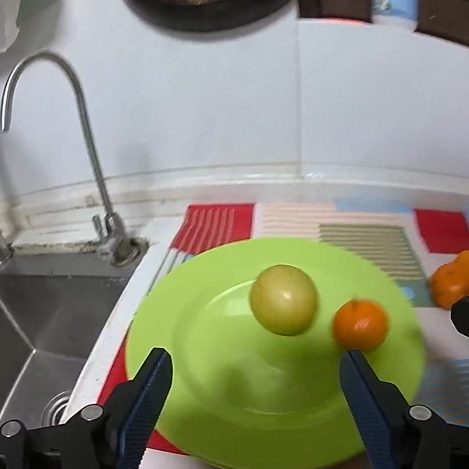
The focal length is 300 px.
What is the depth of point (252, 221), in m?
0.359
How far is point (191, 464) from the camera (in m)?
0.154
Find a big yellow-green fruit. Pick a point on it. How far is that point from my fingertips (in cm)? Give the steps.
Where the fingertips would meet: at (255, 354), depth ≈ 13.1 cm
Big yellow-green fruit: at (284, 299), depth ≈ 19.5 cm
Forward = object depth − fingertip depth = 19.5 − 13.1 = 6.4 cm
Right of the fingertips ≈ 1.9 cm
Down from the fingertips ≈ -1.9 cm
Straight-line distance = √(forward² + right² + down²) = √(6.4² + 1.9² + (-1.9)²) = 6.9 cm
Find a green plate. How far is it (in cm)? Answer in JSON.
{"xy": [254, 401], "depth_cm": 18.6}
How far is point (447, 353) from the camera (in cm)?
20.2
